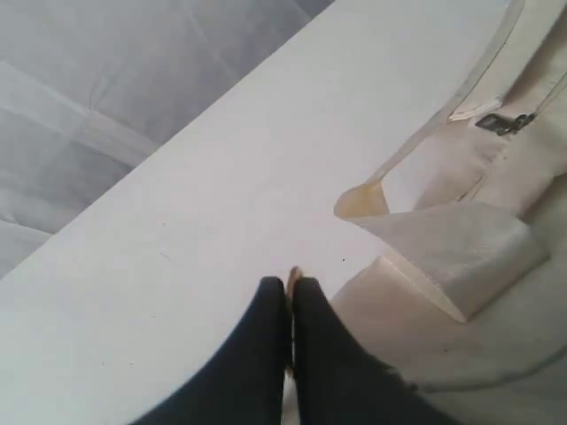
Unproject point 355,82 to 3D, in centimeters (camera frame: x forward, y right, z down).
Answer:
(40.6, 6.9, -10.2)

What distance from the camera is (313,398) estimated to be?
0.221 feet

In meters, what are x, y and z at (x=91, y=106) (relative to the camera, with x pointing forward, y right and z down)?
(0.571, -0.247, -0.112)

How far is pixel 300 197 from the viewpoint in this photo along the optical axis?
15.16 inches

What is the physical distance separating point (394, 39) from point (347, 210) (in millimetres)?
175

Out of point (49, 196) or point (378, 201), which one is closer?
point (378, 201)

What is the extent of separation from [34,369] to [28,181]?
0.259 m

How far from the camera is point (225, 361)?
77mm

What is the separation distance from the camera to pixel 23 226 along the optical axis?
26.78 inches

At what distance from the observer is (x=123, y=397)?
415 millimetres

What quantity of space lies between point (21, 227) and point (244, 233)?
45.8 centimetres

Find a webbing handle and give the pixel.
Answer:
(461, 248)

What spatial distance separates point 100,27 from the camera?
19.65 inches

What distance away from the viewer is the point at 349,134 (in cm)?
38.3

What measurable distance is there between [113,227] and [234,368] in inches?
19.89

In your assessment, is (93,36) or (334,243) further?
(93,36)

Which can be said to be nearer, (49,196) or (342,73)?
(342,73)

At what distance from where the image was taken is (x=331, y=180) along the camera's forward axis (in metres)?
0.373
